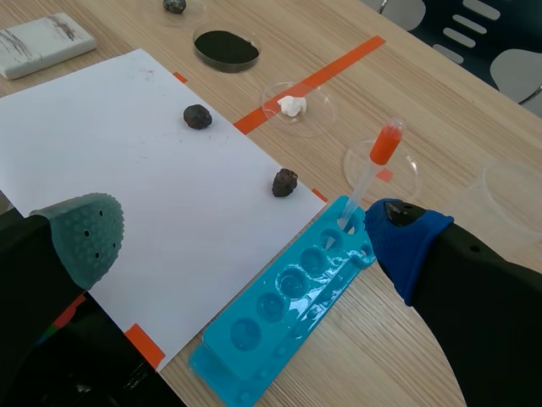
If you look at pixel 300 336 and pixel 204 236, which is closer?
pixel 300 336

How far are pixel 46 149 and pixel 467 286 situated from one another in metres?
0.356

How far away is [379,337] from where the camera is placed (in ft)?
0.932

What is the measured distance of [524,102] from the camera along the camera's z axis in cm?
112.3

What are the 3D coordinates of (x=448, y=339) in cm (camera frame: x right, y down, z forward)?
(4.4, 3.5, 8.4)

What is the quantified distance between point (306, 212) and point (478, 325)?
26.2 centimetres

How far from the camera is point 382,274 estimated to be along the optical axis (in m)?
0.315

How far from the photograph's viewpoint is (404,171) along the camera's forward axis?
391mm

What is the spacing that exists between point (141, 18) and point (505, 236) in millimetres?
516

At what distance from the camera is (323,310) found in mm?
269

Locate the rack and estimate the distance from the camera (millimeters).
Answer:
(283, 309), 246 millimeters

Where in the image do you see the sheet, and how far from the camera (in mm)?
(127, 144), 330 mm

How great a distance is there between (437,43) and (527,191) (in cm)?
91.5

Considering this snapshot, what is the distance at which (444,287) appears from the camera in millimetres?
85

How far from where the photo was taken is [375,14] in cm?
56.9

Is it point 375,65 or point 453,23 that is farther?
point 453,23

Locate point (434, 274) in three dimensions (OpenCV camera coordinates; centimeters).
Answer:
(4.3, 1.9, 8.8)

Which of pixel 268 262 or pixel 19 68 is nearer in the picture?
pixel 268 262

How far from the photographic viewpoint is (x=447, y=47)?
3.658 feet
